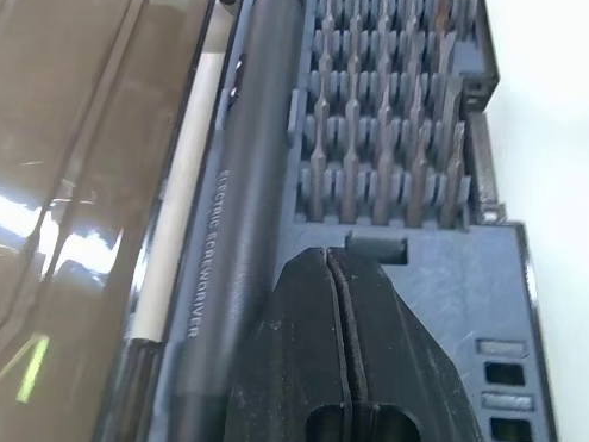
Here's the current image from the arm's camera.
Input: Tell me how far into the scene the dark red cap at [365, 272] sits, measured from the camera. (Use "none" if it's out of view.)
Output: none
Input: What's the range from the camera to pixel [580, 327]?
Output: Somewhere near 4.2 inches.
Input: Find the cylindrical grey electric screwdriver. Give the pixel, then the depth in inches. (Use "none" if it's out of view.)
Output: [240, 213], 3.8 inches
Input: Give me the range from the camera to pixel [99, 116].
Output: Depth: 5.5 inches.
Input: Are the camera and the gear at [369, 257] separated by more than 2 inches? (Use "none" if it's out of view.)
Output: none
